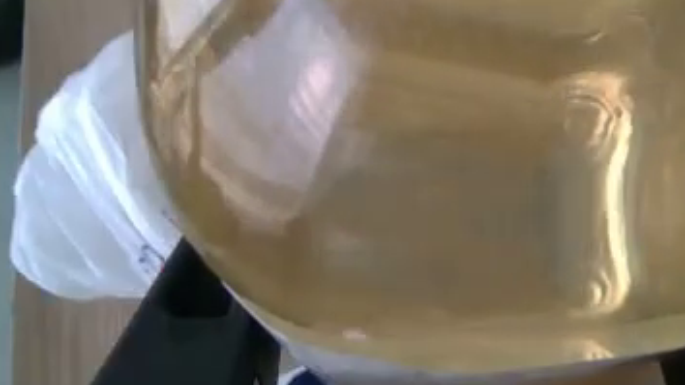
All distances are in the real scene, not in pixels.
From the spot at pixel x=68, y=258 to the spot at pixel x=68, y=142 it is 0.068 metres.
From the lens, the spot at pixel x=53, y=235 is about 0.376 metres away.
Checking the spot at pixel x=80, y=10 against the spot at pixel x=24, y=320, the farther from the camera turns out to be the spot at pixel x=80, y=10.
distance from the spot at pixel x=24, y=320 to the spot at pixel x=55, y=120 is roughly 0.117 metres
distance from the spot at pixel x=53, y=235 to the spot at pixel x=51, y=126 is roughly 0.063 metres
